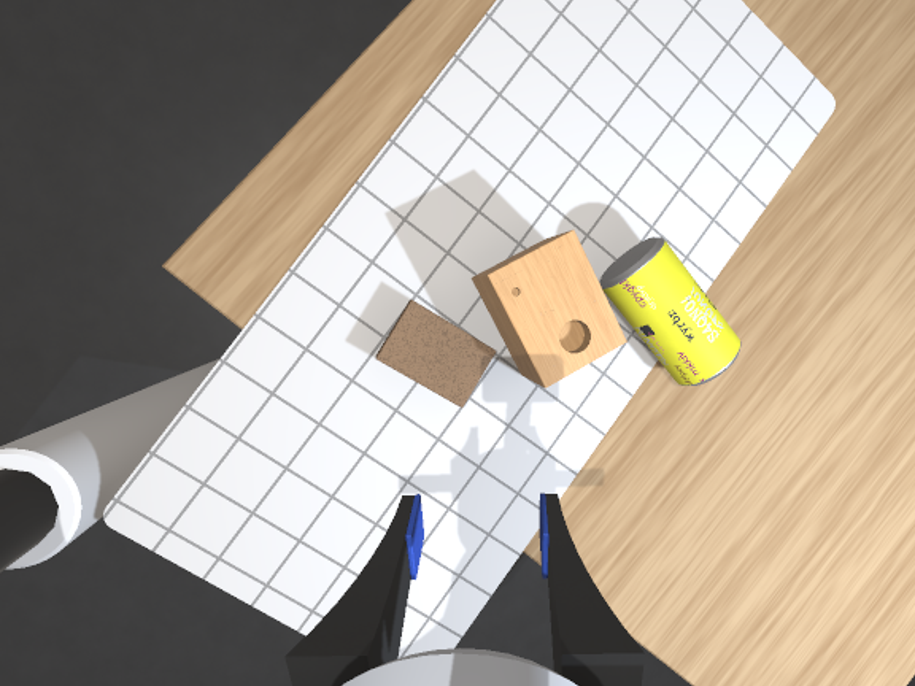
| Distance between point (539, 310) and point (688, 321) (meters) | 0.13 meters |
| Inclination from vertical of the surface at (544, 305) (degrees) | 90 deg |
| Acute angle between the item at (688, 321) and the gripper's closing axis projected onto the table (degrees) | 50 deg |
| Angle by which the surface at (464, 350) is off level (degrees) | 0 deg |
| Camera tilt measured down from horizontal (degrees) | 81 deg |
